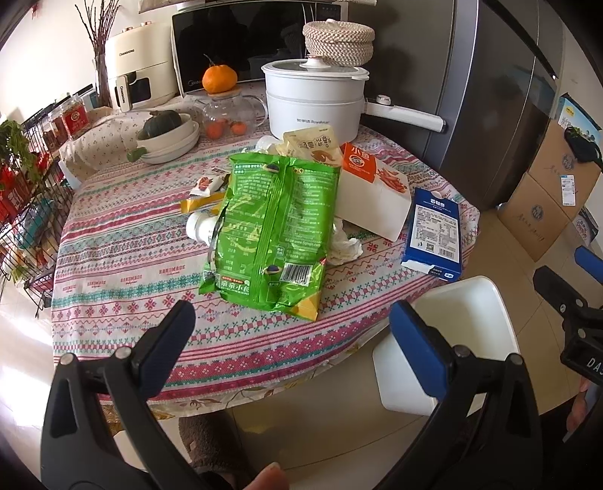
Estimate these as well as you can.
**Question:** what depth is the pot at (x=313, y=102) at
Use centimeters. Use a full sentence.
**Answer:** In this image, the depth of the pot at (x=313, y=102) is roughly 38.7 cm.

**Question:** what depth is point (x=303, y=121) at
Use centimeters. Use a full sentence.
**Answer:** In this image, the depth of point (x=303, y=121) is roughly 42.3 cm.

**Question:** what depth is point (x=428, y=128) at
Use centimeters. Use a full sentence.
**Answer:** In this image, the depth of point (x=428, y=128) is roughly 44.1 cm.

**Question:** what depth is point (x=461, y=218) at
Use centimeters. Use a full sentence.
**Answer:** In this image, the depth of point (x=461, y=218) is roughly 33.8 cm.

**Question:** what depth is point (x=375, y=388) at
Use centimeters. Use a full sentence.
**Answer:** In this image, the depth of point (x=375, y=388) is roughly 43.7 cm.

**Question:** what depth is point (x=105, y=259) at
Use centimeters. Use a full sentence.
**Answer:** In this image, the depth of point (x=105, y=259) is roughly 29.2 cm.

